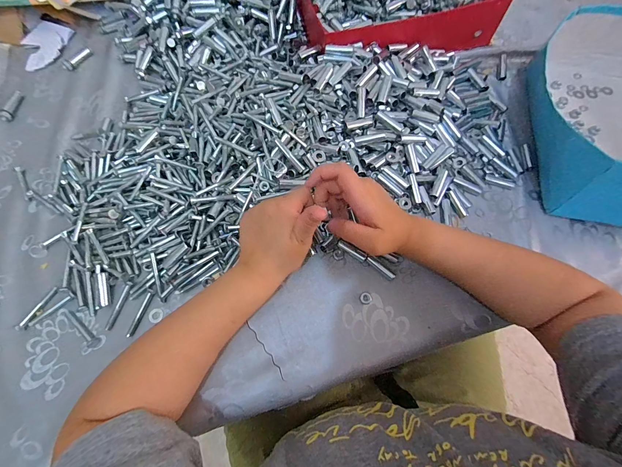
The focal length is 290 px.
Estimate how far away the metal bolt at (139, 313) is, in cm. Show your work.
Edge pixels: (153, 289), (129, 337)
Real span ≈ 6.2 cm
Span in the image = √((153 − 129)² + (337 − 289)²) = 54 px
Depth = focal length × real span / span in the image = 290 × 6.2 / 54 = 33.3 cm
